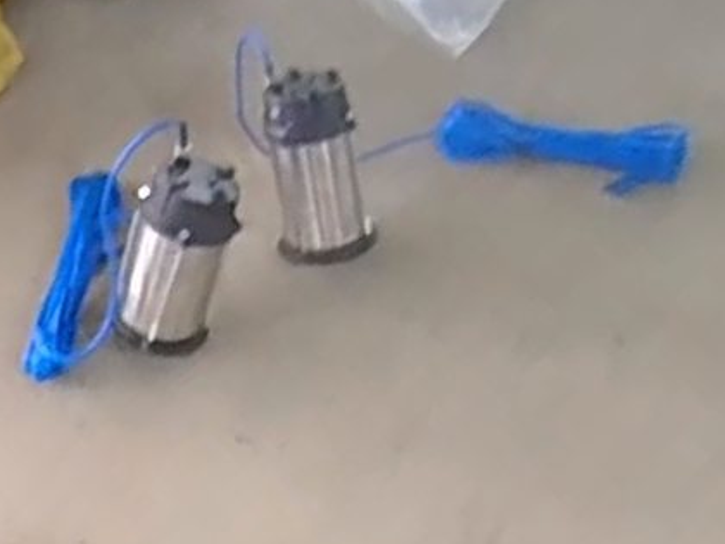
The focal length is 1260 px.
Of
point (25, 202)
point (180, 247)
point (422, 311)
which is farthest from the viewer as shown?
point (25, 202)

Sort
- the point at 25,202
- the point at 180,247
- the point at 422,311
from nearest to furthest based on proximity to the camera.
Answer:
the point at 180,247 < the point at 422,311 < the point at 25,202

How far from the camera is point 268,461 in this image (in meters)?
1.605

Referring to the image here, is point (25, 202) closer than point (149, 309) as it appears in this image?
No

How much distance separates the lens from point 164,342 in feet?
5.420

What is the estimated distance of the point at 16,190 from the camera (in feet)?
6.262

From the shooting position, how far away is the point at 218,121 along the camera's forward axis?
1.900 meters

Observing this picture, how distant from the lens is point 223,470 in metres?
1.592

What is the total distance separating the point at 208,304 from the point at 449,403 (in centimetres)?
33.5

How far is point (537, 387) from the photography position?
1.648 metres

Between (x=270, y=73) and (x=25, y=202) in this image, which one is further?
(x=25, y=202)

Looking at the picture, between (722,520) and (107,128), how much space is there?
3.363ft

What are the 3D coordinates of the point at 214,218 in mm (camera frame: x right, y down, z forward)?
(-185, -67, 1567)

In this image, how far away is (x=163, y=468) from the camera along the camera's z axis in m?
1.584

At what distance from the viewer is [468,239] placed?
5.959 ft

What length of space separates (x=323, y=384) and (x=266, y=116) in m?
0.359

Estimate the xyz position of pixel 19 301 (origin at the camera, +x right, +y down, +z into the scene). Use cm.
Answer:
(-49.7, 4.4, 178.2)

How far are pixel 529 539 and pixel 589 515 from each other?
0.079 meters

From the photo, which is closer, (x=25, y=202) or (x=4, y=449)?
(x=4, y=449)

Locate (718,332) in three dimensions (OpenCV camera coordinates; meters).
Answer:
(0.484, 0.082, 1.825)

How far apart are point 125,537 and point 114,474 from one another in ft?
0.265

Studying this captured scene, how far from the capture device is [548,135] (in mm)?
1834

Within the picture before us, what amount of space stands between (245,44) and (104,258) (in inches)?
13.54
